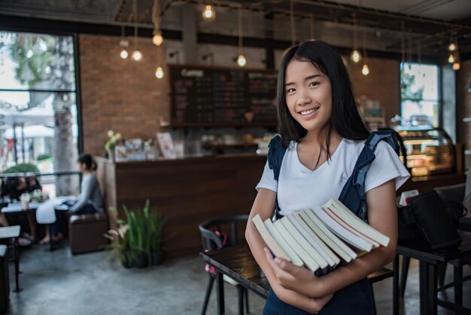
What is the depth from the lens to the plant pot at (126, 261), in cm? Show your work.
Edge pixels: (126, 253), (126, 268)
Actual size across the line of sight ~ 16.2 cm
Size in the image = 268 - 253 = 15 px
Focal length ~ 410 px
Depth = focal length * actual size / size in the image = 410 * 16.2 / 15 = 442.8 cm
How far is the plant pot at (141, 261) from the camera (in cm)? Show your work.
Edge pixels: (132, 261), (147, 261)
Actual size across the line of sight ~ 16.3 cm
Size in the image = 147 - 132 = 15 px
Depth = focal length * actual size / size in the image = 410 * 16.3 / 15 = 445.5 cm
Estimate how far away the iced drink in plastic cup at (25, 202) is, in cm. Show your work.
Edge pixels: (24, 192), (26, 210)
Actual size across the line of sight ~ 22.8 cm
Size in the image = sqrt((26 - 24)**2 + (210 - 192)**2) = 18 px
Depth = focal length * actual size / size in the image = 410 * 22.8 / 18 = 519.3 cm
